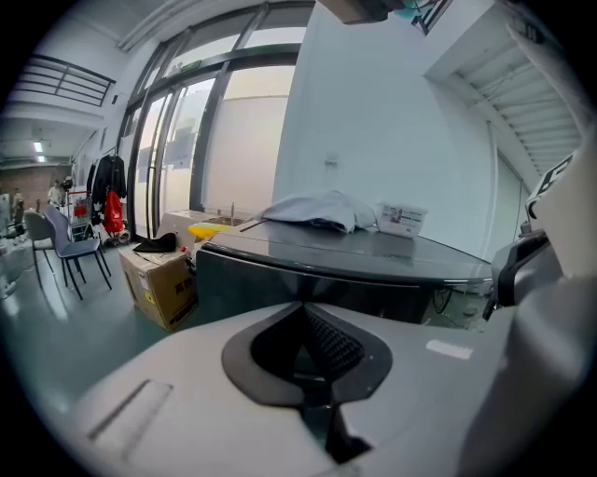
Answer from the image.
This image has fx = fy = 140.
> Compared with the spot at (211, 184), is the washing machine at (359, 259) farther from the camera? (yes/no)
No
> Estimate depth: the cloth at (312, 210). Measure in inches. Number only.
11.0
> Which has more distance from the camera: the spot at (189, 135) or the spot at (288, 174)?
spot at (189, 135)
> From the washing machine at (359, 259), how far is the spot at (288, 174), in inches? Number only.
33.9
